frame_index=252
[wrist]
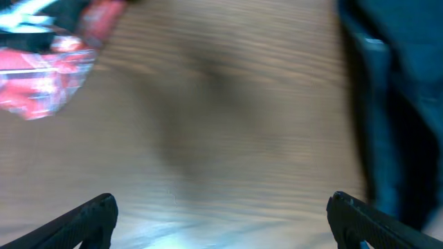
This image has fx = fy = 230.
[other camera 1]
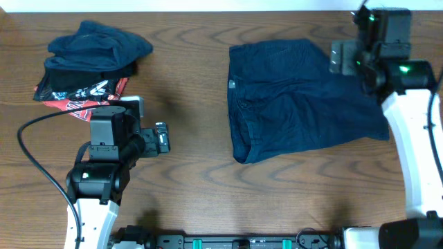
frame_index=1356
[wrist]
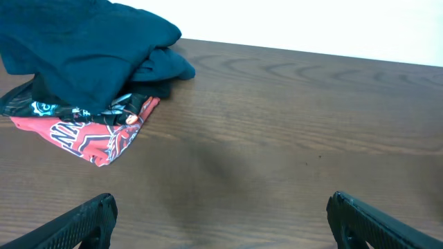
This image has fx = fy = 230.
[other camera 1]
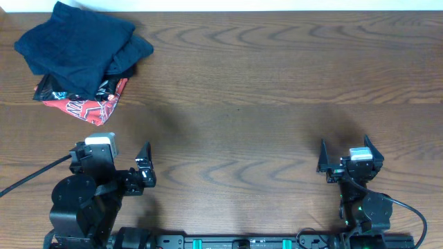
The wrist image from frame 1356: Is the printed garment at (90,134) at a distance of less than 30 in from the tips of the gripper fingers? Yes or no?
Yes.

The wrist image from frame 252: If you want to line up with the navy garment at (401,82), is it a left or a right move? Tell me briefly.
Hmm, right.

